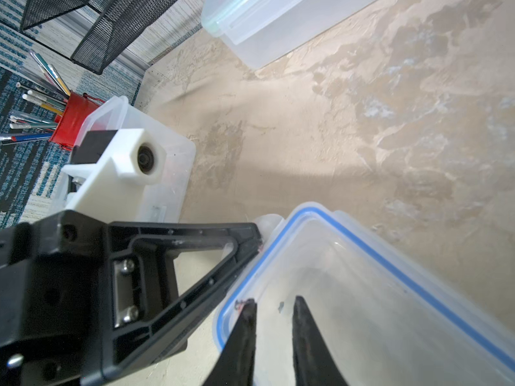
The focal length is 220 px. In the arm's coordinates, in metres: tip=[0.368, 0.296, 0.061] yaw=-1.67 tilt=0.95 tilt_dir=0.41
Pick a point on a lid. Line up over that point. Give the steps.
Lid: at (402, 331)
Going straight down, the gripper lands at: (330, 300)
Gap right in the picture ≈ 0.040 m
Gap up in the picture ≈ -0.012 m
Picture right, in the arm's axes = (cos(yaw), sin(yaw)) = (cos(-1.67), sin(-1.67)) = (-0.099, -0.995)
Picture up, in the arm's axes = (-sin(yaw), cos(yaw)) = (0.995, -0.099)
Move = gap right · picture right + gap up · picture up = 0.040 · (-0.099, -0.995) + (-0.012) · (0.995, -0.099) = (-0.016, -0.039) m
Target = tip + move = (0.368, 0.296) + (-0.016, -0.039) = (0.352, 0.257) m
Length of the move = √((-0.016)² + (-0.039)²) = 0.042 m
Already lined up (within 0.02 m)? 0.042 ≥ 0.02, so no
